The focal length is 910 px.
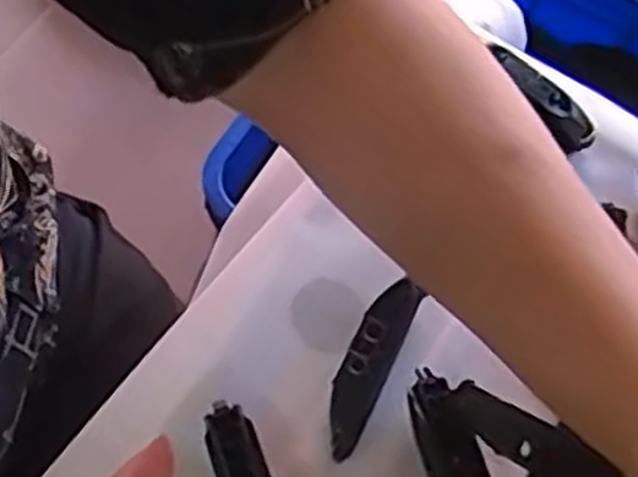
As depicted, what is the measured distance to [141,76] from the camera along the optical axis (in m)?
1.103

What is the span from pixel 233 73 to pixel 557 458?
18.9 cm

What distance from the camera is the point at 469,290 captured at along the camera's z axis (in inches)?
12.31

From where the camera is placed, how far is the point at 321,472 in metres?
0.379

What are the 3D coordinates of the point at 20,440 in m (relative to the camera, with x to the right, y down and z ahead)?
(-0.144, 0.097, 0.441)

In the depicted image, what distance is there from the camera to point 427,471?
382 mm

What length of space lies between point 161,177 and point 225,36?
0.821 meters

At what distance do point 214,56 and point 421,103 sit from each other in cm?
7.2

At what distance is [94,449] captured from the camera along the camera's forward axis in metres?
0.377

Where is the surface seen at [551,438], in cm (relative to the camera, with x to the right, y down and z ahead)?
(8.6, 7.4, 36.1)

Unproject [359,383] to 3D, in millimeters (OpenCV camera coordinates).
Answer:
(15, 58, 378)

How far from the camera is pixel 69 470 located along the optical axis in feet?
1.229

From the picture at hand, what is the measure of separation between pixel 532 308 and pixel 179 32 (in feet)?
0.479

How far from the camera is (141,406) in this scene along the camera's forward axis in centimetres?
38.2

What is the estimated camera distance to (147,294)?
1.719 ft

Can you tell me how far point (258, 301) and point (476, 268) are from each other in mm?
121

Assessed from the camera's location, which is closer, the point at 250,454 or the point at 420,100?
the point at 420,100

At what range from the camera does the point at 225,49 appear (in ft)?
0.983

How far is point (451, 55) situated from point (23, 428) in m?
0.281
